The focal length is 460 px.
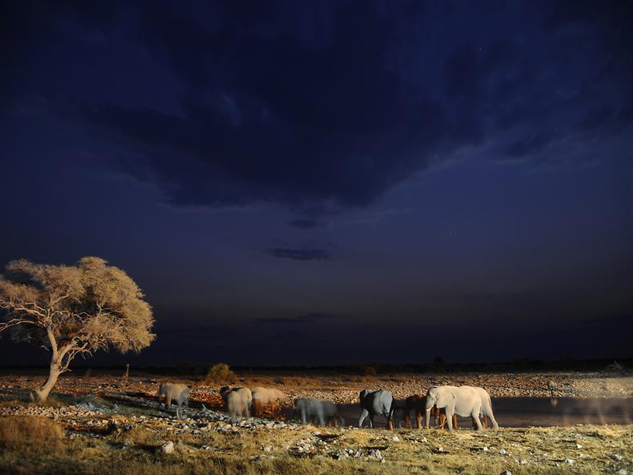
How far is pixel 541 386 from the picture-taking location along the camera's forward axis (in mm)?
45692

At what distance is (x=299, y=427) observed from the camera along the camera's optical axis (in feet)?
62.1

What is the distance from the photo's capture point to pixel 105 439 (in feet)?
44.6

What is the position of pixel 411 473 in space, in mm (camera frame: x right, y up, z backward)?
(2121, -5282, -10344)

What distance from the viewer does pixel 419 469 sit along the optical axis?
10810 mm

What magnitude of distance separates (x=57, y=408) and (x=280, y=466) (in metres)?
14.5

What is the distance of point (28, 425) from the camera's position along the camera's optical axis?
46.0ft

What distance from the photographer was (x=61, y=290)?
72.9 feet

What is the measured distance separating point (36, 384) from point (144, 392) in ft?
36.3

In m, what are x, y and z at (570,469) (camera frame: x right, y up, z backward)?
(5.99, -5.49, -11.00)

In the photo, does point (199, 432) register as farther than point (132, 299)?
No

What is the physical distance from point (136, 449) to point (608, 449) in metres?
13.6

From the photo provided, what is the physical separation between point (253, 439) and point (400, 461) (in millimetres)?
5024

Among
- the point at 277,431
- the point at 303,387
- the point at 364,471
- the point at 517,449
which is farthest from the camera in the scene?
the point at 303,387

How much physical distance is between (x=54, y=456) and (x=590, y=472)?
1282 cm

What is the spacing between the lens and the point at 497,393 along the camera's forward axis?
40230 millimetres

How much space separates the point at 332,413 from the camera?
23938mm

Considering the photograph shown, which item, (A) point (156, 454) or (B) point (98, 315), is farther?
(B) point (98, 315)

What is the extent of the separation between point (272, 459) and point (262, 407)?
59.0 feet

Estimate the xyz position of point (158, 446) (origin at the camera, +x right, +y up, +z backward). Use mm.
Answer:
(-4425, -5817, -12778)

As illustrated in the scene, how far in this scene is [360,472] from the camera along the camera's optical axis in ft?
34.0

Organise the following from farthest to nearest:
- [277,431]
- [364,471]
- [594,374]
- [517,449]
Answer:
1. [594,374]
2. [277,431]
3. [517,449]
4. [364,471]
